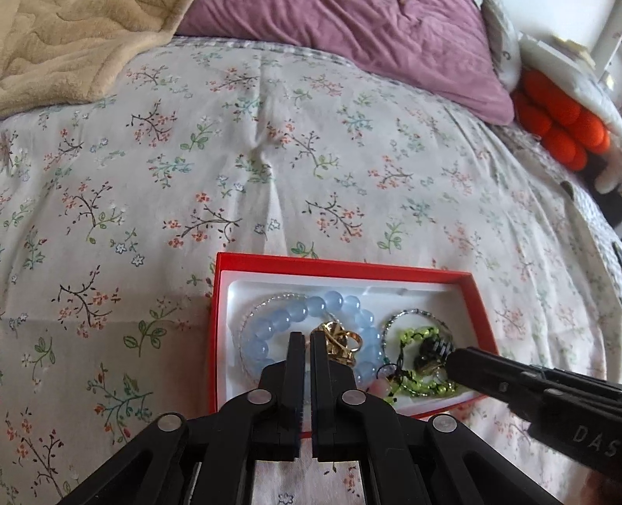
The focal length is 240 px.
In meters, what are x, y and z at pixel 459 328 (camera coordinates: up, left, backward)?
(-0.047, -0.104, -0.176)

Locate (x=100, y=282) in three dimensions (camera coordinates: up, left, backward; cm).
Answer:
(-1.5, 14.6, -15.5)

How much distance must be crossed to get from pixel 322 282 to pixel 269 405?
0.314ft

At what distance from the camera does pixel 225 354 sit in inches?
4.91

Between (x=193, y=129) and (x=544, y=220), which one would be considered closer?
(x=193, y=129)

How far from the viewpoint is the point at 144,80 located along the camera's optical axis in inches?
9.34

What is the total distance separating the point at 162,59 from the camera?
256 millimetres

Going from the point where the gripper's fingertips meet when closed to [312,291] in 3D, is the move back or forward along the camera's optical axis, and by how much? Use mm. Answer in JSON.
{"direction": "forward", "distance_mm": 27}

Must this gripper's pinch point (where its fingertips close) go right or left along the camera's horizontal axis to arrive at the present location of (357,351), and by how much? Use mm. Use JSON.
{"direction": "right", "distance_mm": 24}

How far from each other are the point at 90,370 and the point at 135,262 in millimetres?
82

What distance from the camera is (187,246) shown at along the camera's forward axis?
0.623ft

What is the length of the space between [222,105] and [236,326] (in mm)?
235

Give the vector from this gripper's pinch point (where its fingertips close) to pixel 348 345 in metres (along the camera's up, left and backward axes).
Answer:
(-0.009, -0.020, -0.012)

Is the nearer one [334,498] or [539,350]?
[334,498]

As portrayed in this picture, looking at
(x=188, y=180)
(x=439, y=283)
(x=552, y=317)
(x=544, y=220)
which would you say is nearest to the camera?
(x=439, y=283)

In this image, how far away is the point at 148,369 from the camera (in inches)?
5.43

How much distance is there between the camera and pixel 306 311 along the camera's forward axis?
0.150 metres

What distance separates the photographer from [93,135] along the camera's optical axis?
21.3cm

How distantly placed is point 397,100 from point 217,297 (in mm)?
377

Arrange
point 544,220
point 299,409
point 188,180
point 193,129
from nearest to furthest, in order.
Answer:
1. point 299,409
2. point 188,180
3. point 193,129
4. point 544,220

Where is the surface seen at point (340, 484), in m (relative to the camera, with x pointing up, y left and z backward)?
(-0.135, -0.018, -0.132)

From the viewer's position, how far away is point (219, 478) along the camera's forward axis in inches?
1.79

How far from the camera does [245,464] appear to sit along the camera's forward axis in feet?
0.169

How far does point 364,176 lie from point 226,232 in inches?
6.07

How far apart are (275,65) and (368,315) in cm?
32.8

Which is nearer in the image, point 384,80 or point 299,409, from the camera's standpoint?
point 299,409

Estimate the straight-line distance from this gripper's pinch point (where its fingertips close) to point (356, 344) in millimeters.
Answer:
29
